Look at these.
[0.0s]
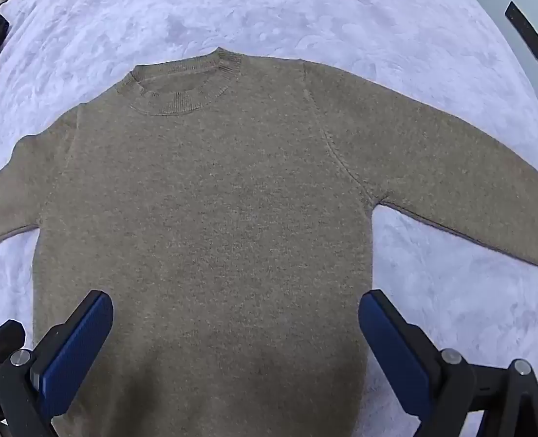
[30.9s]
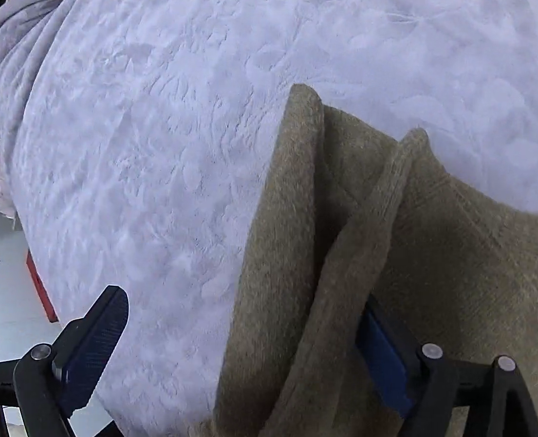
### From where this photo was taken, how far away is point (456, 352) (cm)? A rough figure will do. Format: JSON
{"value_cm": 11}

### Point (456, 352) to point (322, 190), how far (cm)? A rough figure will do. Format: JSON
{"value_cm": 10}

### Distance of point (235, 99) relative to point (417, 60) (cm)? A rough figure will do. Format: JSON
{"value_cm": 12}

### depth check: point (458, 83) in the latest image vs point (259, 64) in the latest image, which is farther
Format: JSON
{"value": "point (259, 64) in the latest image"}

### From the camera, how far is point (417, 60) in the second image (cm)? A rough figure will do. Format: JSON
{"value_cm": 13}

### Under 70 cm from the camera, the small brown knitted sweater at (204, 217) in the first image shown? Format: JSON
{"value": true}

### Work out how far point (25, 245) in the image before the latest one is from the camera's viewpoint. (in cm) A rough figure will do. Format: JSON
{"value_cm": 33}

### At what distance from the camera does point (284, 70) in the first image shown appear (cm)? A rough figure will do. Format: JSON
{"value_cm": 35}

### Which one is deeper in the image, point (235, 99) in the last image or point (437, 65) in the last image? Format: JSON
{"value": "point (235, 99) in the last image"}

